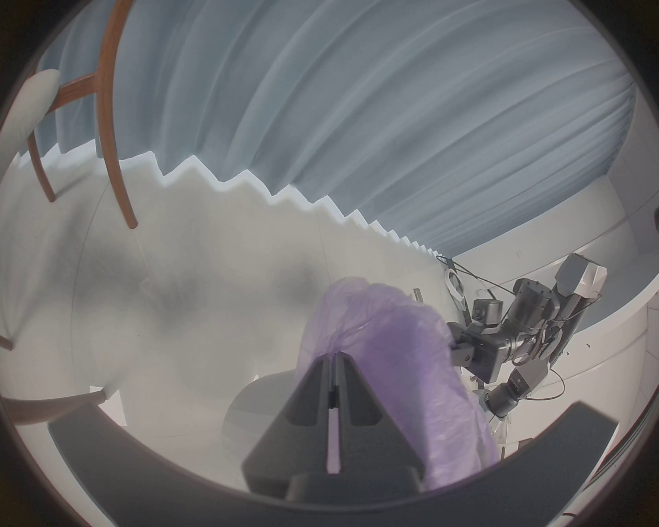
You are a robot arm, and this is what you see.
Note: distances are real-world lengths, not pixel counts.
Q: What's the distance between pixel x=198, y=316 and pixel x=384, y=164? Roughly is fine.
A: 83 centimetres
Q: Depth to pixel x=384, y=164, please. Roughly is fine.
A: 66 centimetres
Q: Can you estimate how far pixel x=211, y=186 is from pixel x=321, y=284? Roughly is fine.
A: 53 centimetres
Q: Pixel x=311, y=294 closer than 30 centimetres to the lens? Yes or no?
A: No
Q: Please compare pixel x=220, y=402 and pixel x=211, y=186 and say which is nearer to the camera.
A: Pixel x=220, y=402
Q: Pixel x=321, y=284 vs pixel x=198, y=316: is the first one farther from the camera? Yes or no?
A: Yes
Q: If I'm looking through this camera, how far away is pixel x=290, y=327? Roughly is fine.
A: 52 centimetres
